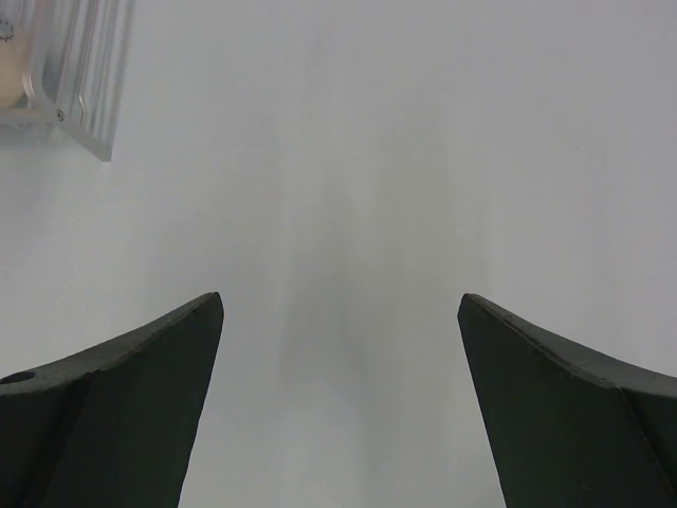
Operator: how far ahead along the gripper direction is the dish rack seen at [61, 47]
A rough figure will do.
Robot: approximately 31 cm
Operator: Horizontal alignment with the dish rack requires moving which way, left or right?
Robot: left
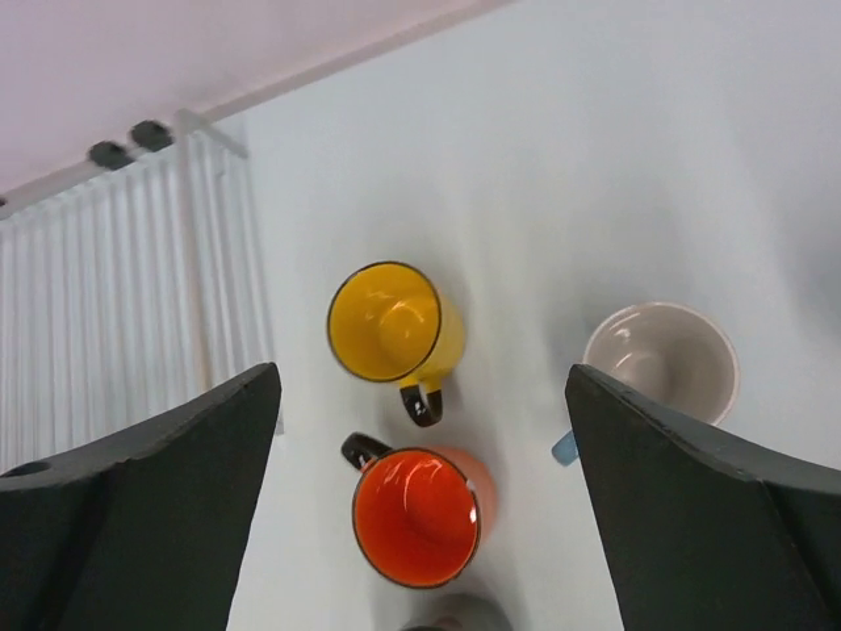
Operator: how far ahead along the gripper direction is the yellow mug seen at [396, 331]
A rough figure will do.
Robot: approximately 19 cm
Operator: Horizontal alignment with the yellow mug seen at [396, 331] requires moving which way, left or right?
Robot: left
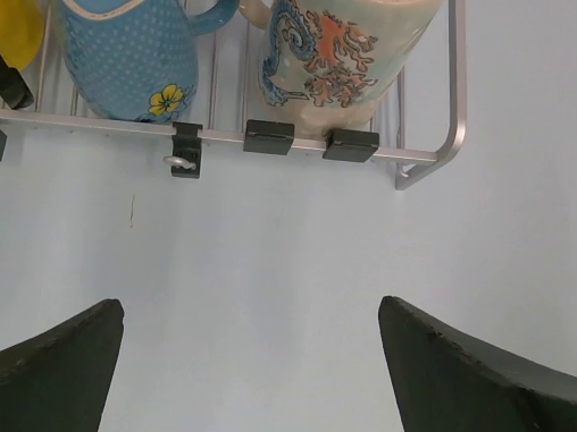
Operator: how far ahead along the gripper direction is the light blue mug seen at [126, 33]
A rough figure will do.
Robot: approximately 14 cm
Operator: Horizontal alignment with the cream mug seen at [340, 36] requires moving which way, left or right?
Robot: right
